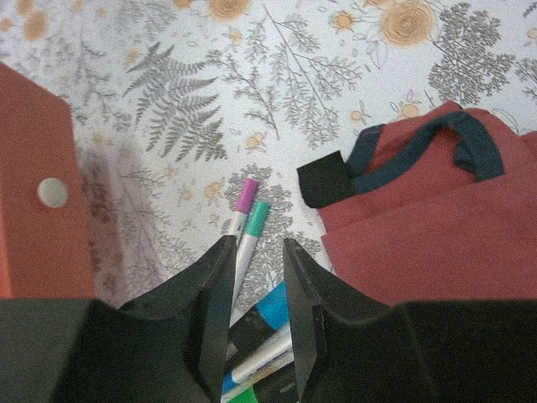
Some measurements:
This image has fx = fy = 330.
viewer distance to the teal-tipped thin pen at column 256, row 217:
11.1 inches
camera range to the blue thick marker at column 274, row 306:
10.3 inches
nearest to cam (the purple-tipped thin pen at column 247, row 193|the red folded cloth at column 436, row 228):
The red folded cloth
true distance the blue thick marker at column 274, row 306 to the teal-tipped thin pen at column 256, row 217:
2.9 inches
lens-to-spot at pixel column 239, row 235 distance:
11.3 inches
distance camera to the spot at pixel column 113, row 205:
13.3 inches
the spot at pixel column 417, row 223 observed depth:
9.0 inches
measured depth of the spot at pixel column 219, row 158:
12.2 inches
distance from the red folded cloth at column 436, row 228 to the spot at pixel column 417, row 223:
0.5 inches
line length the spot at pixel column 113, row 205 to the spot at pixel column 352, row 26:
11.3 inches
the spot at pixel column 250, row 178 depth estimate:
11.7 inches
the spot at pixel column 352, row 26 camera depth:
11.3 inches
